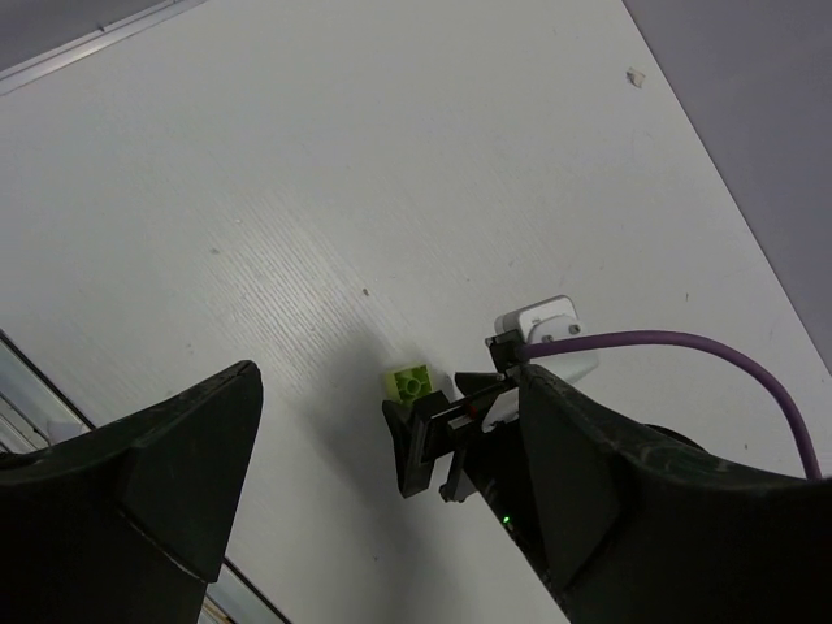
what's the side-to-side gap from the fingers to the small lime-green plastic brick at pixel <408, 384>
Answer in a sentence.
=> The horizontal offset in the image from the tool tip to the small lime-green plastic brick at pixel <408, 384> is 0.006 metres to the right.
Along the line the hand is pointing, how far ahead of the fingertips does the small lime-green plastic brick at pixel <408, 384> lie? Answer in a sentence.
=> The axial distance from the jaws to the small lime-green plastic brick at pixel <408, 384> is 0.140 metres.
